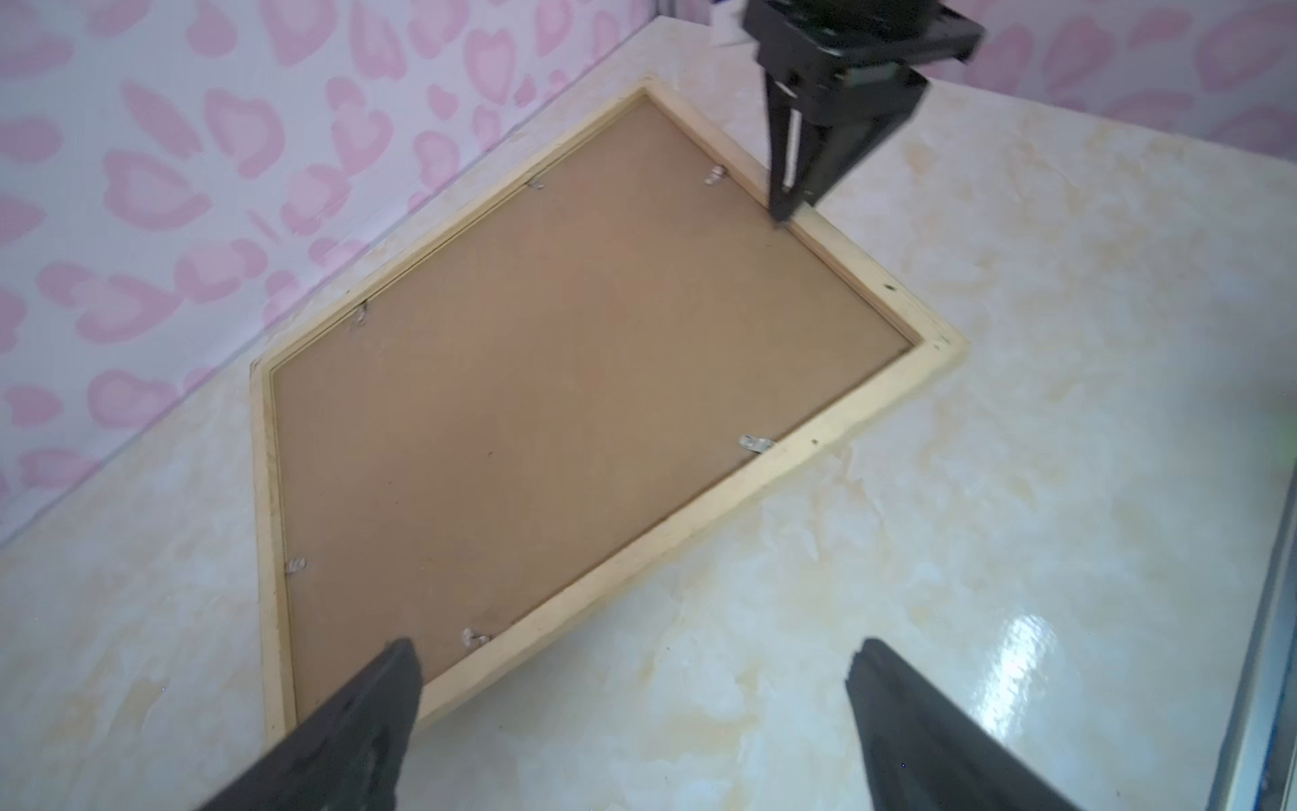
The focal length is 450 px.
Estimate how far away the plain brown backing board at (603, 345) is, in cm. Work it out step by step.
Real size ≈ 38.7 cm
Edge pixels: (300, 558), (771, 227)
Size in the image = √((771 - 300)² + (558 - 227)²) = 576 px
Distance = focal length × real size / size in the image = 450 × 38.7 / 576 = 30.2 cm
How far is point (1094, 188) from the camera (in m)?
0.381
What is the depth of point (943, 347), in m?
0.225
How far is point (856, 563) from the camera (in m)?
0.275
